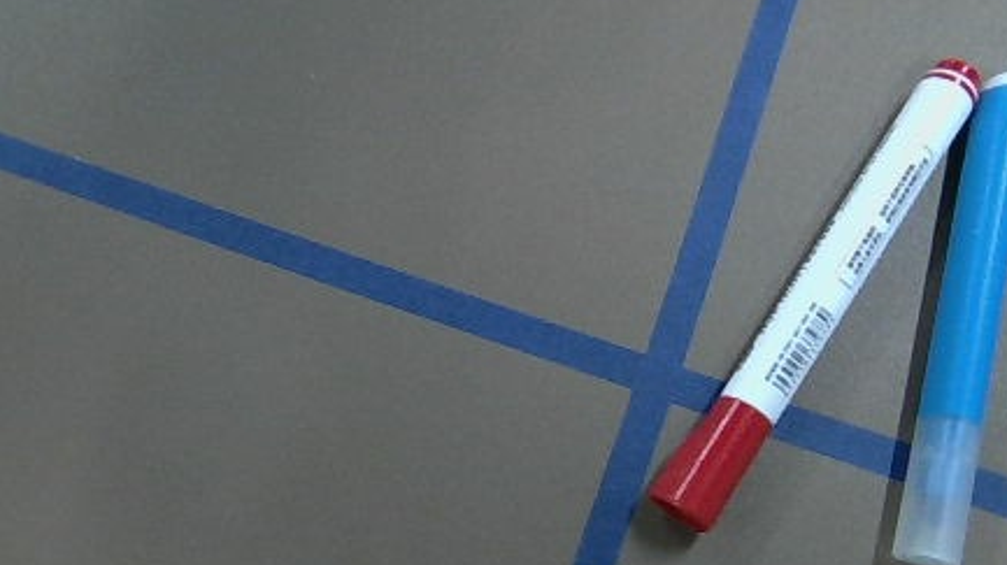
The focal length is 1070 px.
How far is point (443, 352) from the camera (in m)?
0.279
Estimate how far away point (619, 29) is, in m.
0.304
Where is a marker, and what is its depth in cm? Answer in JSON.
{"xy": [701, 475], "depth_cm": 25.6}
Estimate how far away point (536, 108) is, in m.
0.298
